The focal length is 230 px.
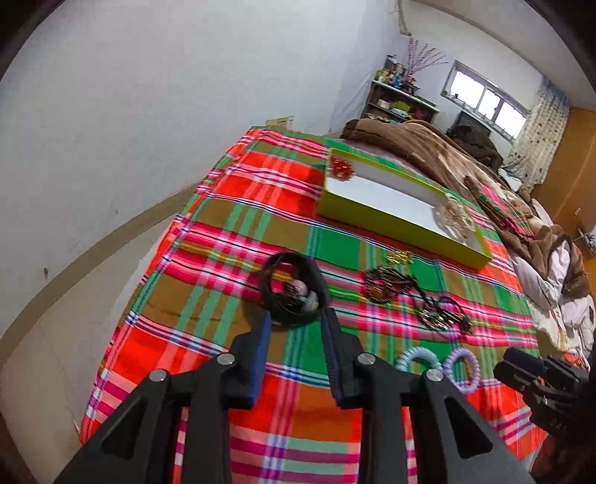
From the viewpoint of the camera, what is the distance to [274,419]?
12.0cm

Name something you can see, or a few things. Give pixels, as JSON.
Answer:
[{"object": "black bracelet", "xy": [294, 294]}]

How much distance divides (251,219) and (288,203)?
54mm

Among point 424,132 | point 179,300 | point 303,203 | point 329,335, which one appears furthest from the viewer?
point 424,132

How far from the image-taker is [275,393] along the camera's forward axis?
13.2cm

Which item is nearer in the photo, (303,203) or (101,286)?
(303,203)

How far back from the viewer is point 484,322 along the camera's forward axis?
0.21 meters

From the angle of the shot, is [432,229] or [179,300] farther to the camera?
[432,229]

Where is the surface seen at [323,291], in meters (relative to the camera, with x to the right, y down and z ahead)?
(0.023, 0.028, 0.178)

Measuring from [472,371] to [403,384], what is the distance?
183 millimetres

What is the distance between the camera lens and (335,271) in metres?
0.21

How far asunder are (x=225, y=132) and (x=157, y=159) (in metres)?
0.35

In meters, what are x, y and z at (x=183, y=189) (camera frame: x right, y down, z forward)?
(-0.483, -0.294, 0.891)

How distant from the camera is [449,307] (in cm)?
21.1

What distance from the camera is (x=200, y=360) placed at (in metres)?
0.13

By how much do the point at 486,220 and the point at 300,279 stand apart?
524mm

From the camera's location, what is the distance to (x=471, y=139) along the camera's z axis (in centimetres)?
153.5

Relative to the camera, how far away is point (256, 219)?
0.23 m
